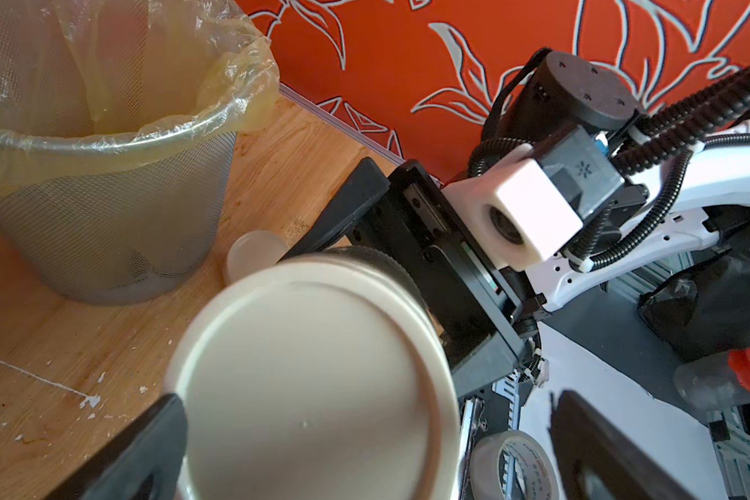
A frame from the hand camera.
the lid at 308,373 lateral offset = 14 mm to the left
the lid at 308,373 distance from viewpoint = 94 mm
